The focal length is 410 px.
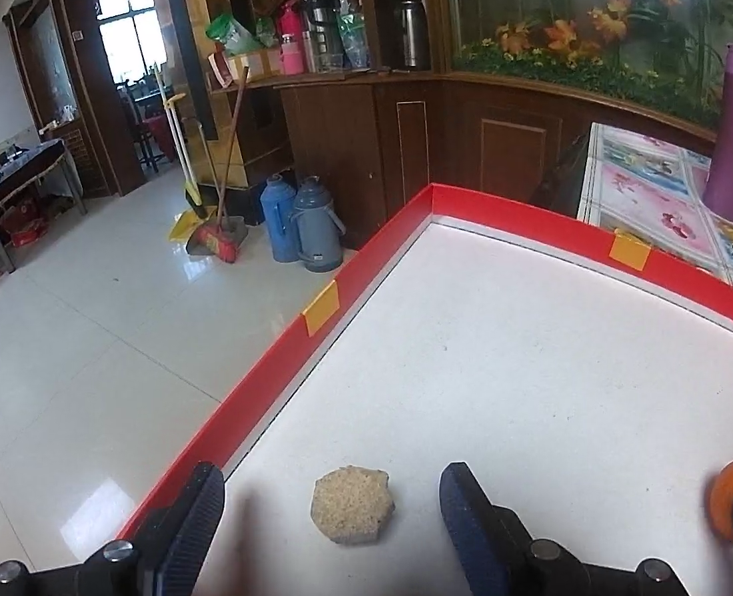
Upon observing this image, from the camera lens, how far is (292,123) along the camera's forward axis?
1509 mm

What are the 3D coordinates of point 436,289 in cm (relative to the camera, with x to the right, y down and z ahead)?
(3.7, -0.5, 21.4)

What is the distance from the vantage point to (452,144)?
1404mm

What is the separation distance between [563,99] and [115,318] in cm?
192.1

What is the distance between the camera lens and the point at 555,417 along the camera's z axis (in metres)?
0.15

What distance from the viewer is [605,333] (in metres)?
0.19

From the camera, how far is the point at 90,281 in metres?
1.87

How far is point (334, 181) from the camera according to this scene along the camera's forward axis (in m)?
1.59

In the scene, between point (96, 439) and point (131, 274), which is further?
point (131, 274)

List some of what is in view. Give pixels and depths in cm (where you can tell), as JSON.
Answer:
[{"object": "red-rimmed tray", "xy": [270, 404], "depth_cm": 15.0}, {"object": "orange", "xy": [730, 497]}]

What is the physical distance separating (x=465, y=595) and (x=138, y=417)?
4.275 feet

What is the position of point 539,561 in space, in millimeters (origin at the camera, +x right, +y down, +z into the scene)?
(36, 50, 65)

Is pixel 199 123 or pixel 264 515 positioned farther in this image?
pixel 199 123

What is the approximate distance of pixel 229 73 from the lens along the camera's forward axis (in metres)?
1.55

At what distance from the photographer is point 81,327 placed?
1.55 metres

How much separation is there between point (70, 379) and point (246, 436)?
5.303 feet

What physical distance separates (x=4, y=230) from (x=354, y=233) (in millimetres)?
3205

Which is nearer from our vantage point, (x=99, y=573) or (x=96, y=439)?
(x=99, y=573)
